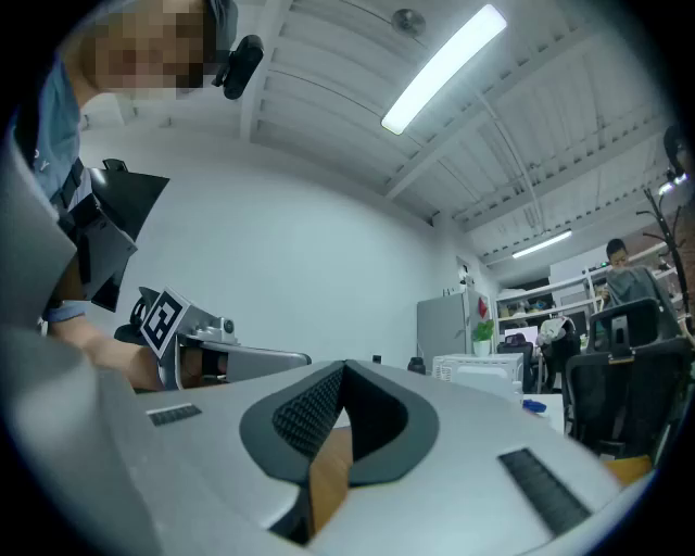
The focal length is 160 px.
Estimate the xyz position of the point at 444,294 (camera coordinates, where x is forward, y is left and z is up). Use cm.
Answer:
(176.5, -117.3, -22.3)

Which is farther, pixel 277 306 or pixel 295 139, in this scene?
pixel 295 139

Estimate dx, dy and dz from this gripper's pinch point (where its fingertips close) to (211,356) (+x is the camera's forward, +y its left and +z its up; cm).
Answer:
(1.4, 12.2, -2.5)

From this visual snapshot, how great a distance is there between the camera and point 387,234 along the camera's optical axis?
5.418ft

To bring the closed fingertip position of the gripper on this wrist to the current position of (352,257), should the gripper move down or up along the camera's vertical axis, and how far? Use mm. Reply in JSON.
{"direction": "up", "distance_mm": 207}

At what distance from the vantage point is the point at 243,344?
848 millimetres

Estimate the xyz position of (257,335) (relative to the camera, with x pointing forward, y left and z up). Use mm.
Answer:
(903, 542, -363)

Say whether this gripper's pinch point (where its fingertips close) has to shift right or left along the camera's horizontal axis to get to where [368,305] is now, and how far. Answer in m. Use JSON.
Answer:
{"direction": "right", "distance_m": 0.192}

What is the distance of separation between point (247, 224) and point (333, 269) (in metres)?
0.733

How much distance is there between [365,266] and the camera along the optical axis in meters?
1.407

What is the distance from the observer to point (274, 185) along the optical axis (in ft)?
4.008

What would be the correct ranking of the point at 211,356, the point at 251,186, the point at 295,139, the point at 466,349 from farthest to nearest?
the point at 295,139 > the point at 251,186 > the point at 466,349 > the point at 211,356

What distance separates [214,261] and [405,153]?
6.420ft

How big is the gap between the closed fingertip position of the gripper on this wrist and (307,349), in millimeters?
1036

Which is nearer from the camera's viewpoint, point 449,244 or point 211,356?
point 211,356

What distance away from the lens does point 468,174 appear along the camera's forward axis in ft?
4.781

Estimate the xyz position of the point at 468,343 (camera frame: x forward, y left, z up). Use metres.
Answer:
(1.000, -0.914, -0.505)

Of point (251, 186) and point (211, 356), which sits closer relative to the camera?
point (211, 356)

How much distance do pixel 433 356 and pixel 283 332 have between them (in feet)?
4.047

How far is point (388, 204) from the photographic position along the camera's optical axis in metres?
1.810

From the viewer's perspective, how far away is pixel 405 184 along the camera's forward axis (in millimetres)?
1586

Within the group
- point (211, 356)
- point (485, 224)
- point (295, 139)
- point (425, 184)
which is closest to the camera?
point (211, 356)

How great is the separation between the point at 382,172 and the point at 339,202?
2.364 ft

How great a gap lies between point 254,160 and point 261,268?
1.063 m

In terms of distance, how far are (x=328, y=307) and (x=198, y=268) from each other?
920 mm

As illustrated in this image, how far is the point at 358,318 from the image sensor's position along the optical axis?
1.243 metres

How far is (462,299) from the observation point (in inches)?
44.91
